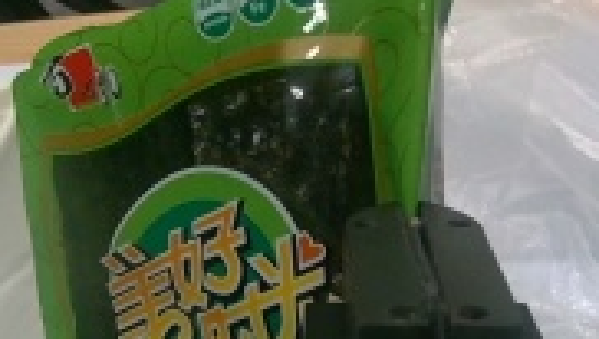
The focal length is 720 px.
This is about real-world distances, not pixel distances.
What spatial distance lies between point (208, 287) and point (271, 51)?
0.044 metres

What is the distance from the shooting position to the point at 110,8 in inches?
59.67

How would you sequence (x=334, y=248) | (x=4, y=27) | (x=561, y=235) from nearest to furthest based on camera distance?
(x=334, y=248) → (x=561, y=235) → (x=4, y=27)

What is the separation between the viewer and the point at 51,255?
16.0 centimetres

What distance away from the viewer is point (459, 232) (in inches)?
3.96

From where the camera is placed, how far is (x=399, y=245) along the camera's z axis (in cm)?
9.5

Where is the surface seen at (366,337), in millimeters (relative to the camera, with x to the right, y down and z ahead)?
(8, 19, 77)

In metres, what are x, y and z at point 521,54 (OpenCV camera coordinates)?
(0.072, -0.037, 0.229)

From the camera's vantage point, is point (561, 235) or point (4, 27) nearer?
point (561, 235)

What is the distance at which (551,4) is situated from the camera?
22.1 cm

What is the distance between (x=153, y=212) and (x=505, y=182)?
177 mm

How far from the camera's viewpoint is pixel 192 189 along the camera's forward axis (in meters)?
0.134

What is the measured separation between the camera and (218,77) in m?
0.130

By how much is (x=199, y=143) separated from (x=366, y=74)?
0.119 ft

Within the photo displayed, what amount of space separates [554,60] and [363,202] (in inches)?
5.49

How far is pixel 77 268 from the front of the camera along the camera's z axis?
0.504ft

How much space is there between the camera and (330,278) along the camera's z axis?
0.116 m

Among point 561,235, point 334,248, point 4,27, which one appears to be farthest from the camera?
point 4,27

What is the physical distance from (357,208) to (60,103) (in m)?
0.076

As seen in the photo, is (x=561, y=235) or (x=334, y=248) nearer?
(x=334, y=248)

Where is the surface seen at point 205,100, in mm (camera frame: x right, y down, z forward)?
(-17, -12, 132)

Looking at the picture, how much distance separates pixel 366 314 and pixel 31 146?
11.2cm
